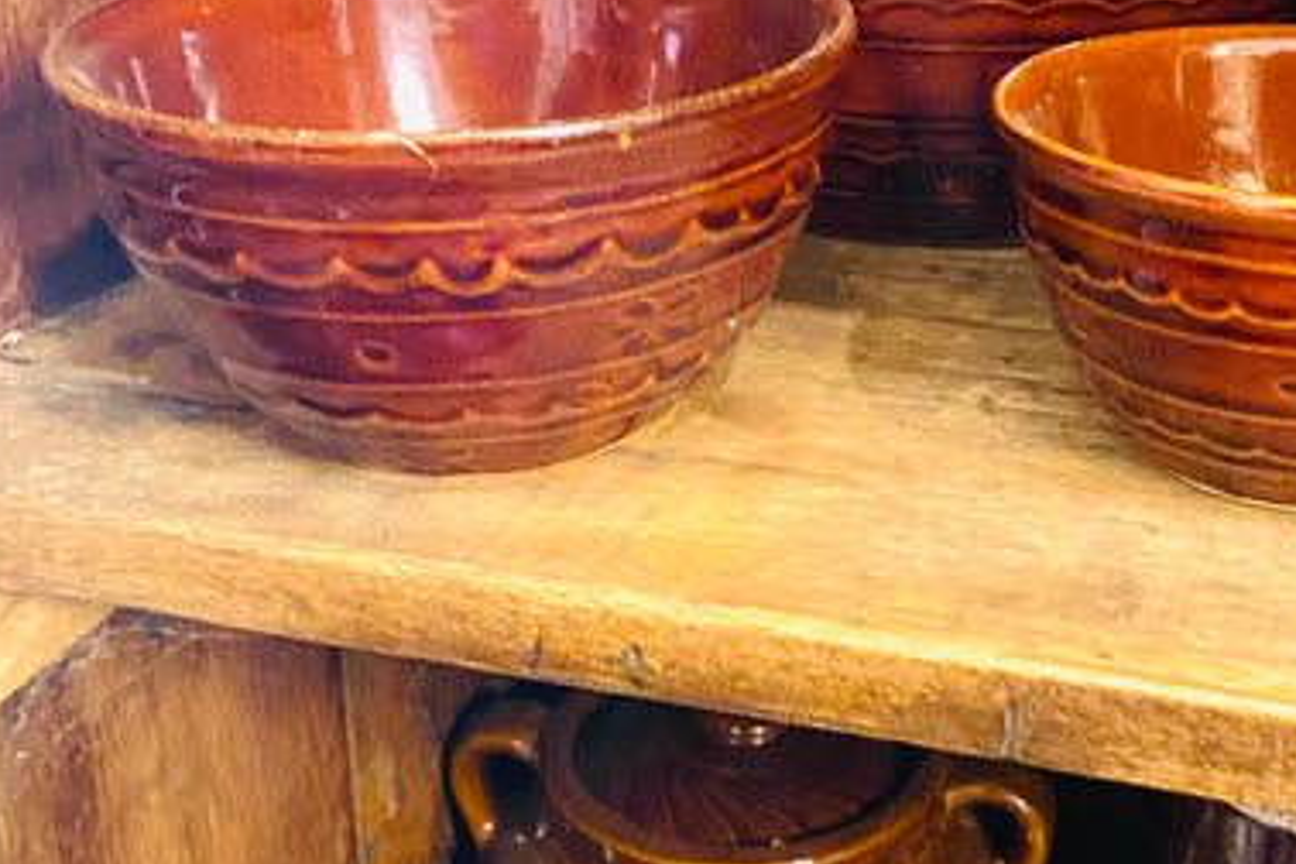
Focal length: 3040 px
The longest side of the crock lid is approximately four inches.
Looking through the camera, the crock lid is about thirty-five inches away.
